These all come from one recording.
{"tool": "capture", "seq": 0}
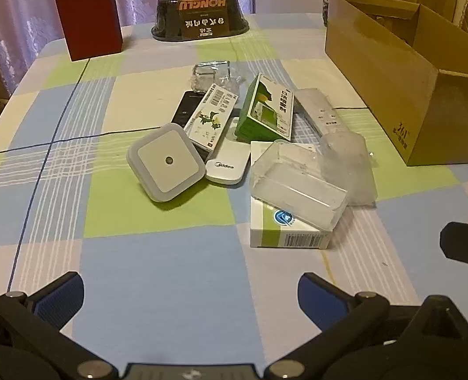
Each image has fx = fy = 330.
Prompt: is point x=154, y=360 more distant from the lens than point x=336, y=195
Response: No.

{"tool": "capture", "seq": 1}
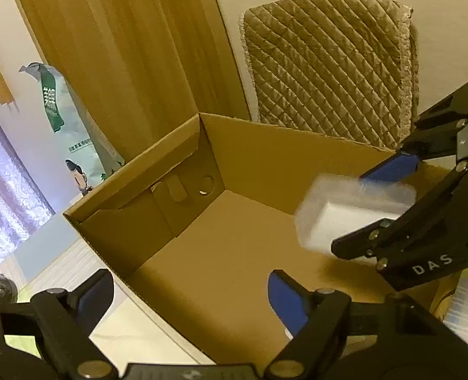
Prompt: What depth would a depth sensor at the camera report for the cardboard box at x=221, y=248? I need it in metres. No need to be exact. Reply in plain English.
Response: It's about 0.40 m away.

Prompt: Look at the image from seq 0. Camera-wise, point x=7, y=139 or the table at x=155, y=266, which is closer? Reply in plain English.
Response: Should be the table at x=155, y=266.

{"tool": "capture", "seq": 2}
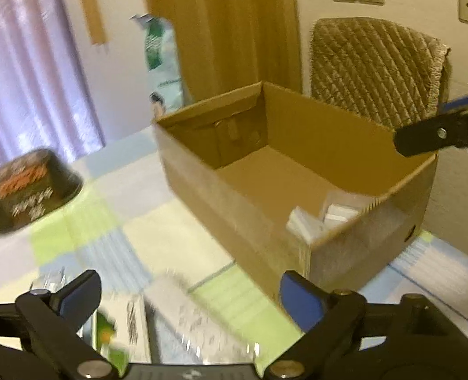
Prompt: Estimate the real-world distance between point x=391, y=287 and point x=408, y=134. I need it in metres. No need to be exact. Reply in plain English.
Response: About 0.23 m.

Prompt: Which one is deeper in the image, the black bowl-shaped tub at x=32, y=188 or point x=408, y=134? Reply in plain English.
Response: The black bowl-shaped tub at x=32, y=188 is deeper.

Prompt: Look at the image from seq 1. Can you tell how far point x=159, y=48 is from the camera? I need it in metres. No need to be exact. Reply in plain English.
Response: Around 0.67 m.

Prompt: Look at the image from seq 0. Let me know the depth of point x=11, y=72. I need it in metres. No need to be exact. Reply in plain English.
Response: 1.36 m.

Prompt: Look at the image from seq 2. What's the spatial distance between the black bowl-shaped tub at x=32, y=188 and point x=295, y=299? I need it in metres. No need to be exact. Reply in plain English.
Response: ~0.52 m

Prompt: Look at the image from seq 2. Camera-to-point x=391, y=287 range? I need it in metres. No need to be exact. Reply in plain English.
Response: That's 0.34 m.

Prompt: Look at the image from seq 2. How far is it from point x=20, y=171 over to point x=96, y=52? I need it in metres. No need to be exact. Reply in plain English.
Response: Approximately 0.73 m.

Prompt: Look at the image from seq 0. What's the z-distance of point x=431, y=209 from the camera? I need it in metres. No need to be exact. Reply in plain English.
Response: The depth is 0.32 m.

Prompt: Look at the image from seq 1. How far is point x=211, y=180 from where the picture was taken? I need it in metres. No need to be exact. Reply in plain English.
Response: 0.45 m or so.

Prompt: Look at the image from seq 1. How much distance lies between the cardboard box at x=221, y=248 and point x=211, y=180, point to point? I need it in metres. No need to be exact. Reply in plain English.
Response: I get 0.10 m.

